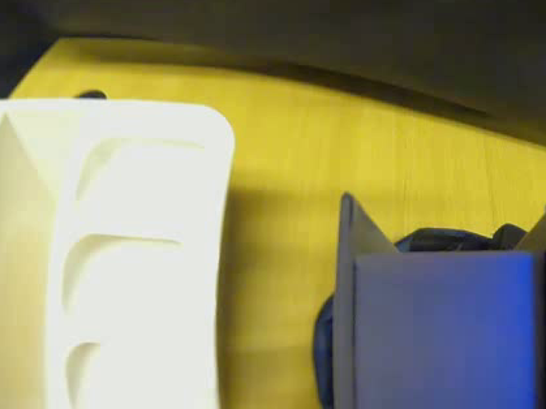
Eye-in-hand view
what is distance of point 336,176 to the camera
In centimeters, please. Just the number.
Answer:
45.6
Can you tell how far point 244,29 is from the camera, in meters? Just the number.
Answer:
0.398
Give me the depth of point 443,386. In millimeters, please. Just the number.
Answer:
61
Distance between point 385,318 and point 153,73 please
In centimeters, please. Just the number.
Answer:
53.6
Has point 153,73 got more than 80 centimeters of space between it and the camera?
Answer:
No
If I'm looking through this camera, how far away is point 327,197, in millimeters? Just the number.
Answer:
442
